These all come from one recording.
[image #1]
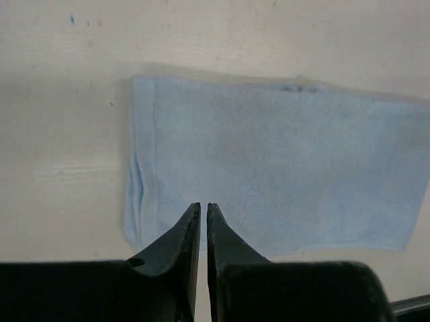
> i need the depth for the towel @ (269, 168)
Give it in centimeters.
26.3
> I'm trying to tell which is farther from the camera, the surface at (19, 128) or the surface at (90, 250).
surface at (90, 250)
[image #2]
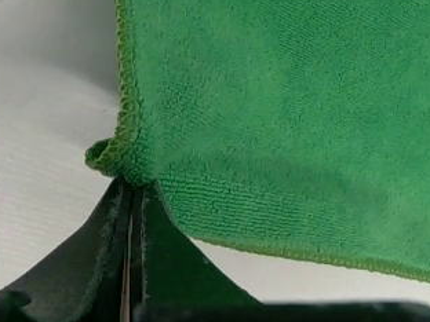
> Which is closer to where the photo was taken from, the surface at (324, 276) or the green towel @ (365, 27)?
green towel @ (365, 27)
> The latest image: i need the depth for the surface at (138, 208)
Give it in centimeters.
12.1
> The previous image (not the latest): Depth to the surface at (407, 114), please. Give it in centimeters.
28.8
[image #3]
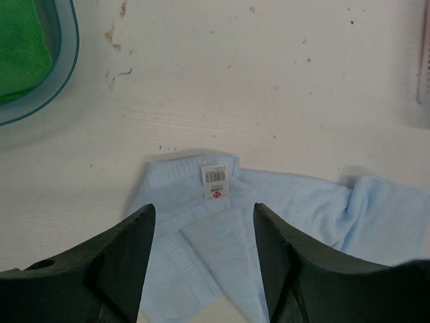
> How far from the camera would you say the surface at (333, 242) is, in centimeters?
42.4
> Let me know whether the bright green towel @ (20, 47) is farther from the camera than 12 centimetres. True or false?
true
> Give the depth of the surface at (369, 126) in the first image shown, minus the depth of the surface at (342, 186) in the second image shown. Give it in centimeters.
5.5
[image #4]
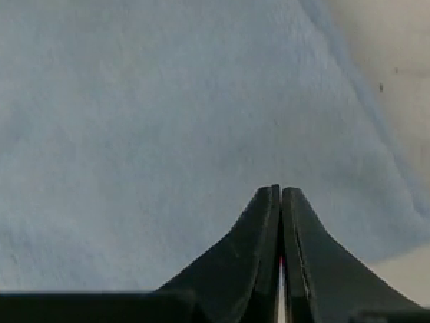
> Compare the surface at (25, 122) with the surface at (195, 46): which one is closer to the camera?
surface at (195, 46)
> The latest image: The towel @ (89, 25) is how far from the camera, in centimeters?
21.9
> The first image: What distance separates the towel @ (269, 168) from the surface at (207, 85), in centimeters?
10.2
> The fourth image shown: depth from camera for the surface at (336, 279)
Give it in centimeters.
8.5
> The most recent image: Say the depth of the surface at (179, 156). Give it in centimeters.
22.8
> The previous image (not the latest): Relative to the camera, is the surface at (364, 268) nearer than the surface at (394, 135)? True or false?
true
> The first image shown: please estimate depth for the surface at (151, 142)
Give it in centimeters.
22.8
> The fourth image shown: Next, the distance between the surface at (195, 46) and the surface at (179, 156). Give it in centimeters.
4.4
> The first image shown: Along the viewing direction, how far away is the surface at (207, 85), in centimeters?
22.5
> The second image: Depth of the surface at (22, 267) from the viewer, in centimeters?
22.2
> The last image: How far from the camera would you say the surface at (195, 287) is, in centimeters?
8.4
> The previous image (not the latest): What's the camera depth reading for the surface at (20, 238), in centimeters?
26.4
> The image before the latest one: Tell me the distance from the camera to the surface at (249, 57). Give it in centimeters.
34.4
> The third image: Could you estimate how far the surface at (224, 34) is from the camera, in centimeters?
32.9
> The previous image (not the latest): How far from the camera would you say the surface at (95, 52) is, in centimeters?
27.7
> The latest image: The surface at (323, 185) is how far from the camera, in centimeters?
21.6
